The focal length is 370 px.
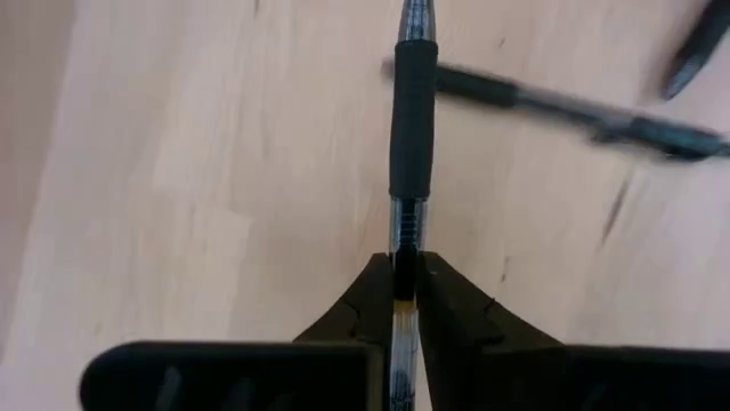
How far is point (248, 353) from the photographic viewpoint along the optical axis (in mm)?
35

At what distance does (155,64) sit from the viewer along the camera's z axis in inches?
6.04

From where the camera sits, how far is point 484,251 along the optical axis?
0.496 feet

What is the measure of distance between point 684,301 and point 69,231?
25.9 centimetres

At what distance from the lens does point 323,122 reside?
0.152 m

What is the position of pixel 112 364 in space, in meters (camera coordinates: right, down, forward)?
(-0.024, 0.015, 0.035)

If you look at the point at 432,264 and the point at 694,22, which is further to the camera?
the point at 694,22

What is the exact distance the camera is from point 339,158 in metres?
0.152

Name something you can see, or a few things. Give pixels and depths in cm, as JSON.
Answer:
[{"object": "black pen", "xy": [411, 126], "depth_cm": 8.9}]

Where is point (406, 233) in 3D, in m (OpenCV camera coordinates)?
(0.010, 0.006, 0.094)

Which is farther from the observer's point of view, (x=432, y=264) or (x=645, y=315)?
(x=645, y=315)

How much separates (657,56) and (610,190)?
57mm

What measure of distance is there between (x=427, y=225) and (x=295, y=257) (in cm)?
5.6

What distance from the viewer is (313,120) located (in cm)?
15.2

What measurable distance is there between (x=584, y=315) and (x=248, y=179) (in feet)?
0.491

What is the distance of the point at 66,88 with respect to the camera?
15.5 cm

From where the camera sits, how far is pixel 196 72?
6.02 inches
